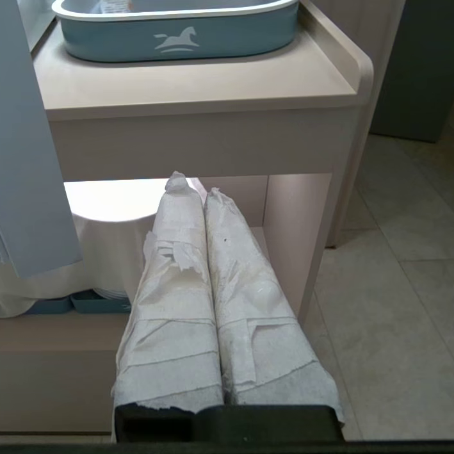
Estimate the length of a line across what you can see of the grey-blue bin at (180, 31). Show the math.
Physical size: about 31.3 cm
Edge pixels: (62, 31), (295, 31)
Size in pixels = 295 - 62 = 233 px
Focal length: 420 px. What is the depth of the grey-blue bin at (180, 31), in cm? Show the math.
Depth = focal length * physical size / size in pixels = 420 * 31.3 / 233 = 56.4 cm
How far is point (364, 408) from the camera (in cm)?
107.8
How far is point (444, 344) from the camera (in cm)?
120.2
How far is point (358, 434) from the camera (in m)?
1.028
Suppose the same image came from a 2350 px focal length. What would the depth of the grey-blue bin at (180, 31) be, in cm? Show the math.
Depth = focal length * physical size / size in pixels = 2350 * 31.3 / 233 = 315.7 cm
